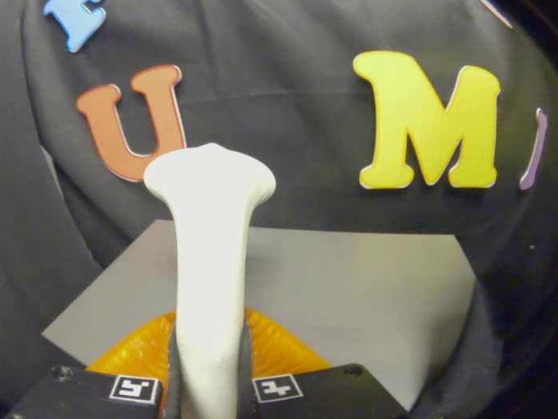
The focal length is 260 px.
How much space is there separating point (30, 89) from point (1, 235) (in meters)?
0.464

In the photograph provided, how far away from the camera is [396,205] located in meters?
0.555

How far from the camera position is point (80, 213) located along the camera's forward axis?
58.5 centimetres

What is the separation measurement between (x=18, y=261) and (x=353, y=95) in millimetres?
919

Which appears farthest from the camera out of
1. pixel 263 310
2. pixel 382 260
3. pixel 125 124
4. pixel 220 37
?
pixel 125 124

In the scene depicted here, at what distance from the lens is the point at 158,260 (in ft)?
0.950

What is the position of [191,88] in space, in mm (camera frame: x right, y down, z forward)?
(-152, -267, 416)

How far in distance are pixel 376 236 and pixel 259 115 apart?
0.313 meters

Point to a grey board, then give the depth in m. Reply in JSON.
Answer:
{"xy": [372, 293], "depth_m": 0.243}

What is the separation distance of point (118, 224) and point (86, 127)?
31.7 cm

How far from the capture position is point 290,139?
0.474 meters

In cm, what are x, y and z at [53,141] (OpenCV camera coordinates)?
(-55.9, -20.9, 44.3)

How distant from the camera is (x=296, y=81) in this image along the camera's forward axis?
40.8 cm

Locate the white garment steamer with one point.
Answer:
[209, 268]

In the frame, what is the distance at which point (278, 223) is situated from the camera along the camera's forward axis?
0.578m

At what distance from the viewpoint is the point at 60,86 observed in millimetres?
373

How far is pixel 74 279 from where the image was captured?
0.588m

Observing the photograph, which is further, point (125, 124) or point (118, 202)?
point (118, 202)

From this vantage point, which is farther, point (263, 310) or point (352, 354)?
point (263, 310)
